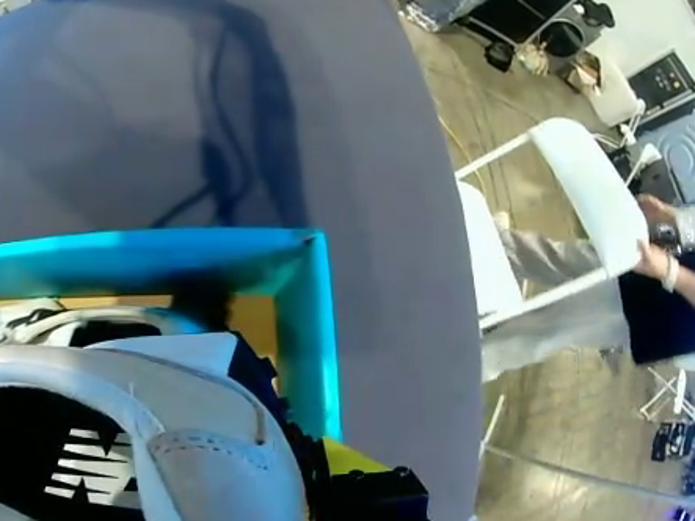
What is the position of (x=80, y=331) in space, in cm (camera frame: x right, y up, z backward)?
(-16.1, -3.8, -15.1)

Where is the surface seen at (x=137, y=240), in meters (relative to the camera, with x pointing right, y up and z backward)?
(-0.103, 0.013, -0.142)

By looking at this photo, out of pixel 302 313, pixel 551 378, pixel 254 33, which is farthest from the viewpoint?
pixel 551 378

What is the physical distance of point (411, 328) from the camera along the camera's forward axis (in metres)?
0.34

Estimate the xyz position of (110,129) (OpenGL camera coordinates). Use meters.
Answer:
(-0.252, 0.160, -0.281)

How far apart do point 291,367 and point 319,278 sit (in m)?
0.09

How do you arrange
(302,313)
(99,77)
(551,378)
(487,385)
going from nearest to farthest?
(302,313) < (99,77) < (487,385) < (551,378)

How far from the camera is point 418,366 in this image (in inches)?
13.09

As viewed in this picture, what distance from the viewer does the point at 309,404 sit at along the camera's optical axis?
0.18 metres

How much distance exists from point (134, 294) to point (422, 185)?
336 mm

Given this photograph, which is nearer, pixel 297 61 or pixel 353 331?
pixel 353 331

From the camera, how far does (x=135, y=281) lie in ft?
0.67

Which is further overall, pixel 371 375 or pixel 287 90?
pixel 287 90

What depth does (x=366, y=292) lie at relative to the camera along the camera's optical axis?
0.33 m

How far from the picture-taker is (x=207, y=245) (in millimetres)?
158

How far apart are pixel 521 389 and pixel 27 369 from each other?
5.671 ft

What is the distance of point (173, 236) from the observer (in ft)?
0.49

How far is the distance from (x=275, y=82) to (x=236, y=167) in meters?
0.14

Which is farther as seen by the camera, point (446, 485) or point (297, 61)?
point (297, 61)

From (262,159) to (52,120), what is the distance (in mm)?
279

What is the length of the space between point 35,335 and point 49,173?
22.3cm

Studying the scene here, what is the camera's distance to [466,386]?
0.35 m

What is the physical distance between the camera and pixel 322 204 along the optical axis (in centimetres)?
33.9
